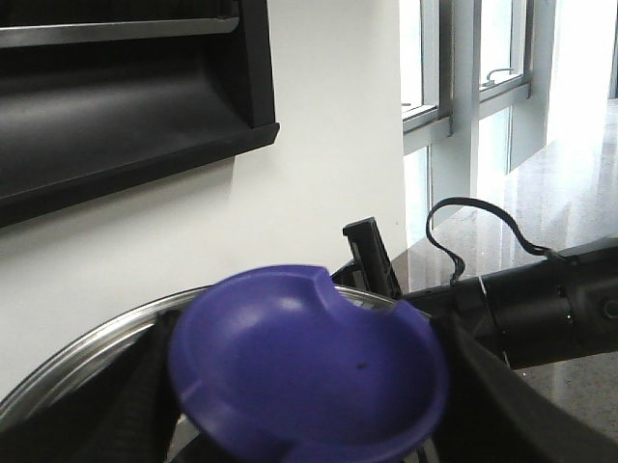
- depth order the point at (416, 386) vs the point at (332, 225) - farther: The point at (332, 225).
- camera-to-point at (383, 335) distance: 10.2 cm.
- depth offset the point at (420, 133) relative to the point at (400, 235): 73.1 cm.
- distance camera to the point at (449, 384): 9.0 cm.
